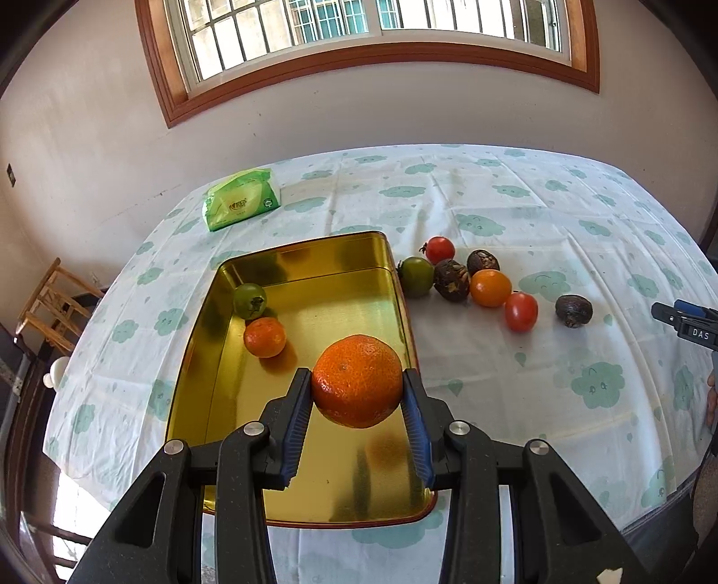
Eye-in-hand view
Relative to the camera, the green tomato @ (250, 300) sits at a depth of 0.250 m.
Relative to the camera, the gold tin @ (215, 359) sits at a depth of 0.233 m.
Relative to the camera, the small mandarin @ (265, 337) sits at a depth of 0.220 m.
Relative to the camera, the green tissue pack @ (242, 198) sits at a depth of 0.404 m.
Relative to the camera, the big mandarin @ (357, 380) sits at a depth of 0.101 m.
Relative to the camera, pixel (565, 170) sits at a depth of 0.435 m.
